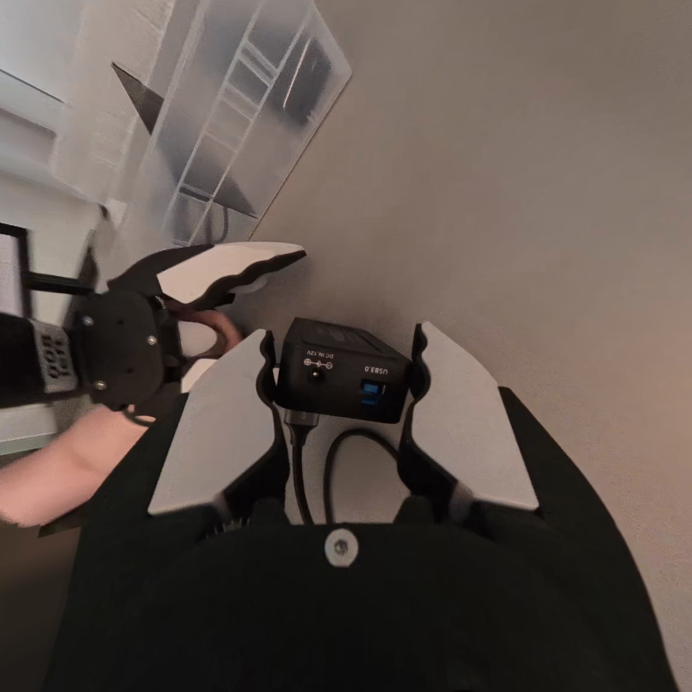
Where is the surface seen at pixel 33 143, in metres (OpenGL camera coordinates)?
(-1.903, 1.231, -1.770)

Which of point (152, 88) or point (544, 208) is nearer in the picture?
point (544, 208)

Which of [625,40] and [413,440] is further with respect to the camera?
[625,40]

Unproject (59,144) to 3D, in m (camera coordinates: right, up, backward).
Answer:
(-0.297, 0.209, -0.301)

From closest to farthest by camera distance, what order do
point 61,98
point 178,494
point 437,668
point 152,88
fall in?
point 437,668 < point 178,494 < point 152,88 < point 61,98

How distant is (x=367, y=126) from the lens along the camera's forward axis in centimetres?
20.7

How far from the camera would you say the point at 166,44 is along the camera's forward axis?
28.1 centimetres

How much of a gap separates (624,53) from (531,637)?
0.22 metres

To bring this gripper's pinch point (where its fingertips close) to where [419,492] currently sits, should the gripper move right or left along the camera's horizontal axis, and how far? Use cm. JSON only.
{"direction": "right", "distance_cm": 2.0}

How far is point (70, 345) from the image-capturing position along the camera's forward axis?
177mm

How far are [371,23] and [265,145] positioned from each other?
0.365ft

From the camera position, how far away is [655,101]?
12.5 centimetres

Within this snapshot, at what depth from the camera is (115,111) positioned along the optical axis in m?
0.30

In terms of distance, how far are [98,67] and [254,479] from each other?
16.33 inches

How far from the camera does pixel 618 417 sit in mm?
130

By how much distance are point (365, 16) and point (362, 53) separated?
0.084 feet

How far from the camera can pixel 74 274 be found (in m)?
2.61

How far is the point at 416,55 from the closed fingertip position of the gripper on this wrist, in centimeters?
19.0

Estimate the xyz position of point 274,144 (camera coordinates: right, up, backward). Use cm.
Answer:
(-5.5, 15.4, -22.3)

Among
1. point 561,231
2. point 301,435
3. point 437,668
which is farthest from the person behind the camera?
point 561,231

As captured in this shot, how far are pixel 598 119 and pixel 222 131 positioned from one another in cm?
21.2

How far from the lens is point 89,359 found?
0.18 meters

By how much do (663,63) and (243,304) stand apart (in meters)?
0.30

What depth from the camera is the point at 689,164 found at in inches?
4.69

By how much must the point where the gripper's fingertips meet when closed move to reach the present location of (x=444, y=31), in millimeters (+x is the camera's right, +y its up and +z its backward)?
(61, 184, -31)

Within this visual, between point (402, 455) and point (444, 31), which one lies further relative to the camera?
point (444, 31)

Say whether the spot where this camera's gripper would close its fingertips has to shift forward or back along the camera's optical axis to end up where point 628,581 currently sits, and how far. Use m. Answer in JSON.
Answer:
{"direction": "back", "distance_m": 0.096}
